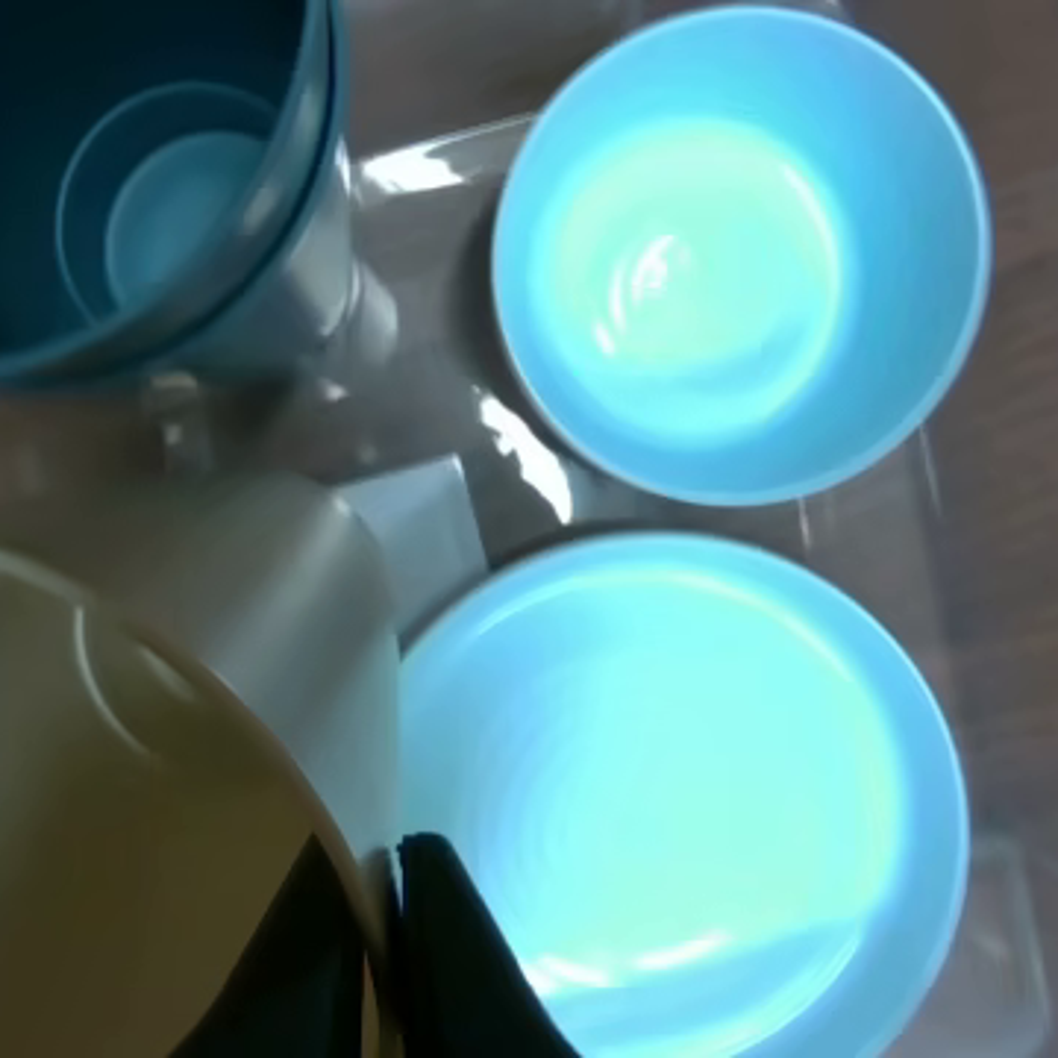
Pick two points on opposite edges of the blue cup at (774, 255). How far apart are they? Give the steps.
Actual size ~ 12.2 cm
Edges: (495, 255), (988, 255)
Apparent size = 988 - 495 = 493 px
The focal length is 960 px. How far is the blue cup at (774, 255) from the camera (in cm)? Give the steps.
Distance from the camera = focal length * actual size / apparent size = 960 * 12.2 / 493 = 23.8 cm
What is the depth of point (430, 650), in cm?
29.4
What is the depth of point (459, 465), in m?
0.31
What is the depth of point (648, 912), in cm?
31.2
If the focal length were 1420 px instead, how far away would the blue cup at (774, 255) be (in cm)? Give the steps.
Distance from the camera = focal length * actual size / apparent size = 1420 * 12.2 / 493 = 35.1 cm
